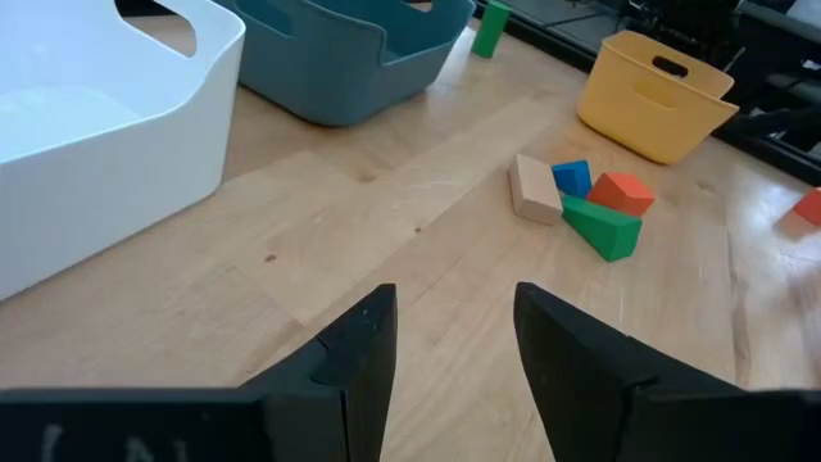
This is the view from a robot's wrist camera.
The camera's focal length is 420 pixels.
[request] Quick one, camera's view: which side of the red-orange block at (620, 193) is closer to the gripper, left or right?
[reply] left
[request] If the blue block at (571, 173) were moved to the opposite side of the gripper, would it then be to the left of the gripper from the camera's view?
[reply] yes
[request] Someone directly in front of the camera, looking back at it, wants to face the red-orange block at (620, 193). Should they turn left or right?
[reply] left
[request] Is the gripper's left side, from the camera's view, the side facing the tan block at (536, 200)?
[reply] no
